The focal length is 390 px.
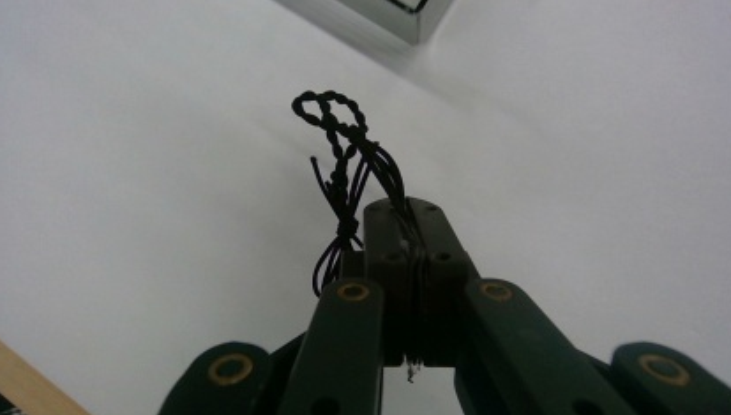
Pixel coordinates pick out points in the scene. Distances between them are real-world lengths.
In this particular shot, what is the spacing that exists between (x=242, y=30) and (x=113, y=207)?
0.11 meters

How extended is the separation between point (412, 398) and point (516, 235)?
90mm

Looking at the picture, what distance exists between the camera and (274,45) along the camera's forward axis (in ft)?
0.59

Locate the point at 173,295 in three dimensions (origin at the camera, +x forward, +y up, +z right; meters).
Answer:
(0.194, -0.045, -0.097)

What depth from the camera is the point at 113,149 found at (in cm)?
19.3

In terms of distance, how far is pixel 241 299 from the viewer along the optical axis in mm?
189

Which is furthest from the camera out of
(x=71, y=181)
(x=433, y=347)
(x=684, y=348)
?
(x=71, y=181)

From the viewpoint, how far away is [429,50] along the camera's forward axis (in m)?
0.17

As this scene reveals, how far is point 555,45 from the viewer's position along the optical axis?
6.37 inches

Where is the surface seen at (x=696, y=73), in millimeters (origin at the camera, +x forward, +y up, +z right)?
(155, 55, 135)

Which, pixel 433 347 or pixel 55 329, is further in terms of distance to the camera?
pixel 55 329

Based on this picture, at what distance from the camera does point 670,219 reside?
0.523 ft

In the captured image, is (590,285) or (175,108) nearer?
(590,285)

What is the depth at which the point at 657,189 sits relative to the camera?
160 millimetres

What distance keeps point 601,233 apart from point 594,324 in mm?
40

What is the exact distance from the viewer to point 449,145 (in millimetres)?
170

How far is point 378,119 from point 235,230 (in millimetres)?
87
